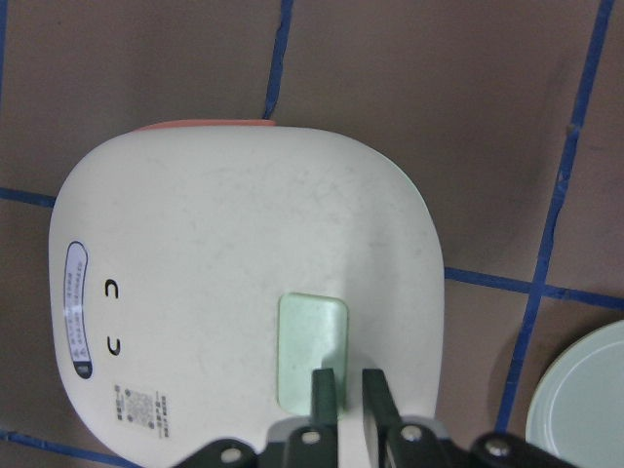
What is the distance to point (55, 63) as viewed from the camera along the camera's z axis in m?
0.388

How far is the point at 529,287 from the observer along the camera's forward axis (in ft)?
1.242

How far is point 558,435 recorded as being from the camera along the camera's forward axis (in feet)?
1.253

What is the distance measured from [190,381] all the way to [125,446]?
54mm

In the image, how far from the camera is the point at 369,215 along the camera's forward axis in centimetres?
19.4

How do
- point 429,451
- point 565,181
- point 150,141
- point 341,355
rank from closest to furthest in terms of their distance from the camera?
point 429,451 → point 341,355 → point 150,141 → point 565,181

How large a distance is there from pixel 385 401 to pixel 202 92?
1.047 feet

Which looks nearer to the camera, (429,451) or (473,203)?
(429,451)

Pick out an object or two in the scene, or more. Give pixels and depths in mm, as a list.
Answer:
- pale green rectangular button (312,342): 196 mm

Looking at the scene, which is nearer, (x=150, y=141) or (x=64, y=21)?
(x=150, y=141)

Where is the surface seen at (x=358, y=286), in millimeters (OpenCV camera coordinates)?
(18, 24, 196)

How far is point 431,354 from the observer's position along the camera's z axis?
0.208 metres

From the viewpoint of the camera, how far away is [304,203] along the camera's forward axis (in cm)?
19.4

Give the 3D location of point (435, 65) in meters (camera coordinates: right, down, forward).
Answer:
(0.094, -0.133, 0.362)

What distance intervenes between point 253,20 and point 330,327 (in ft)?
0.927

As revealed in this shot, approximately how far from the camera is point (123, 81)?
385mm

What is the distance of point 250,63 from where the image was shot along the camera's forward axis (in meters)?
0.374

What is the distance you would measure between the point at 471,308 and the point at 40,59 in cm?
43.0
